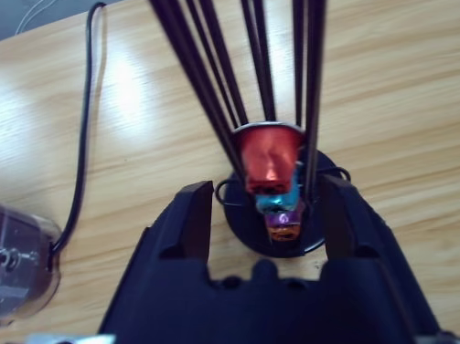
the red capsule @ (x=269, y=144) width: 2.3 cm
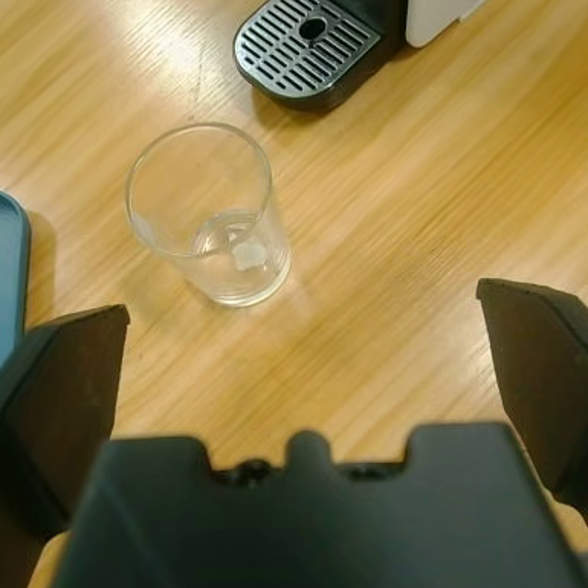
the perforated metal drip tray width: 7.7 cm
